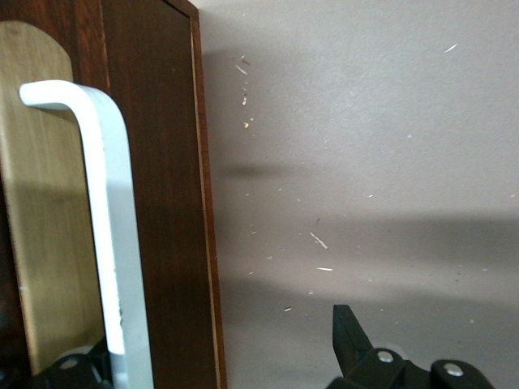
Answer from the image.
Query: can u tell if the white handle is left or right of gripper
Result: Left.
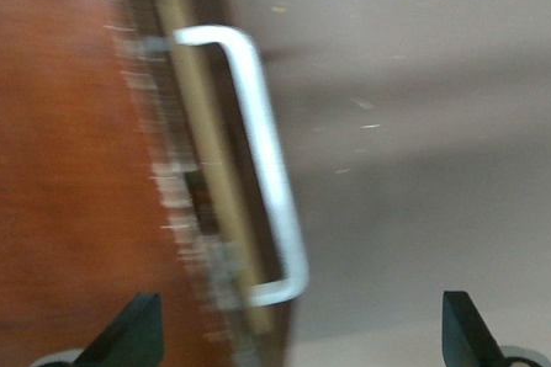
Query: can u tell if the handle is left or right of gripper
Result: Left.
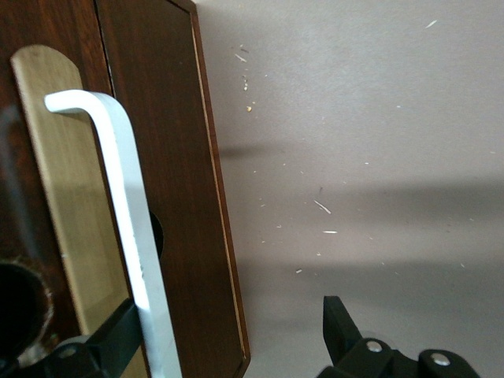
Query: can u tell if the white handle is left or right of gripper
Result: Left.
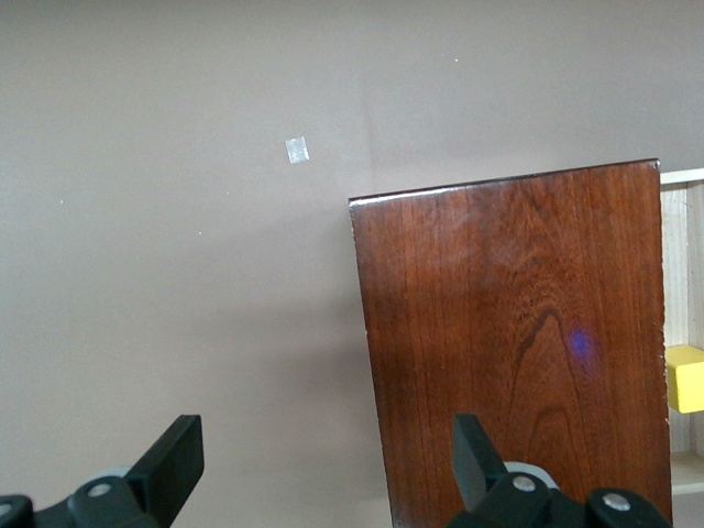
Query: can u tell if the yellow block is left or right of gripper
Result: Right.
